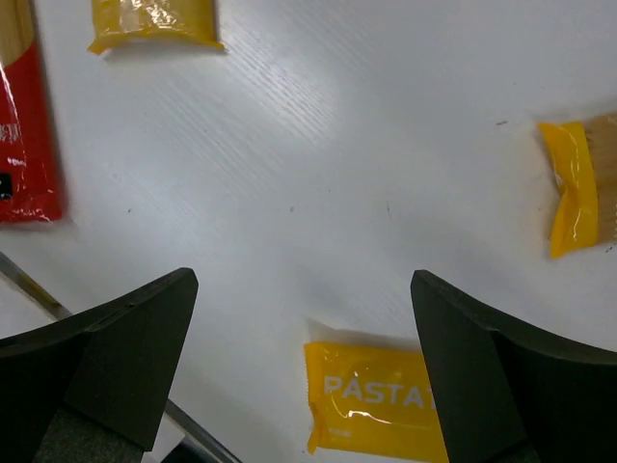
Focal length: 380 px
Poking the red spaghetti pack at (29, 174) so it moves away from the image's vertical centre line: left or right side? -> Right.
In the camera's view, which way would the red spaghetti pack at (29, 174) need to slide to line up with the yellow pack at (122, 21): left or right? -> Right.
